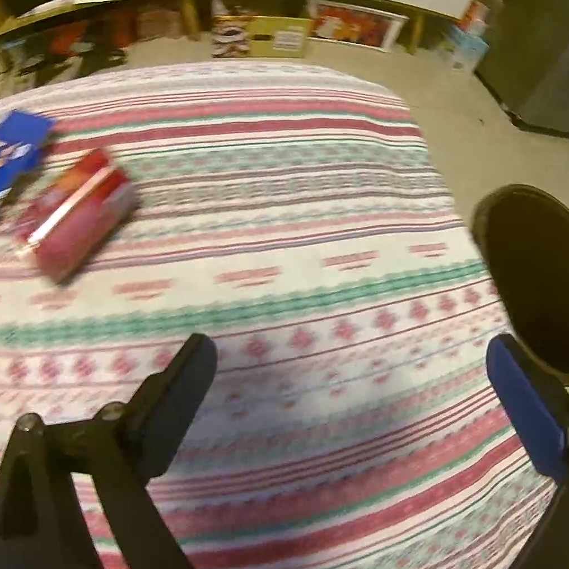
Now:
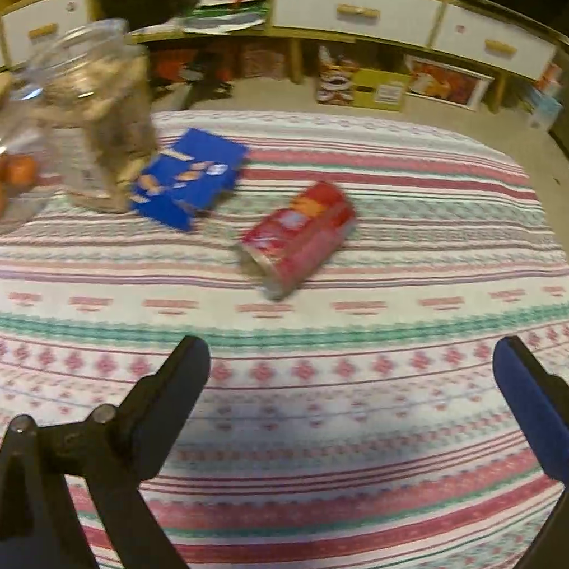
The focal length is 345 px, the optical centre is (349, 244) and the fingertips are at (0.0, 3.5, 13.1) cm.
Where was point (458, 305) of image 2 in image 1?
[272, 278]
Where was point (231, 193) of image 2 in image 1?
[38, 173]
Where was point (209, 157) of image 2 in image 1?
[19, 138]
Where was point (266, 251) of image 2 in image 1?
[27, 236]
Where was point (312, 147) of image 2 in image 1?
[126, 105]
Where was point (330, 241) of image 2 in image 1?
[94, 216]
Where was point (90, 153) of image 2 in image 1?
out of view
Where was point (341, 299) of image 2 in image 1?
[126, 281]
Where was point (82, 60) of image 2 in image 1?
out of view
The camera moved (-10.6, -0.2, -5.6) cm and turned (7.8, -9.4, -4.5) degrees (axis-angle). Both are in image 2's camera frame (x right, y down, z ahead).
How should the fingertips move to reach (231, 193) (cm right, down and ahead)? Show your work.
Same point in image 1: (38, 173)
Lens distortion: too large to triangulate
Depth by eye ~ 28.7 cm
Right of the camera ~ -10.3 cm
Down from the camera ~ -4.4 cm
Offset = (right, down, depth) - fingertips = (-10.3, -4.4, 28.7) - (0.0, 3.5, 13.1) = (-10.3, -7.9, 15.6) cm
Between the fingers? no
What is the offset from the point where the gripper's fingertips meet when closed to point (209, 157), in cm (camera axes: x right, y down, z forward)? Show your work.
Same point in image 1: (19, 138)
Lens distortion: too large to triangulate
Depth by eye ~ 27.4 cm
Right of the camera ~ -12.1 cm
Down from the camera ~ -7.5 cm
Offset = (right, down, depth) - fingertips = (-12.1, -7.5, 27.4) - (0.0, 3.5, 13.1) = (-12.1, -11.0, 14.3) cm
Between the fingers? no
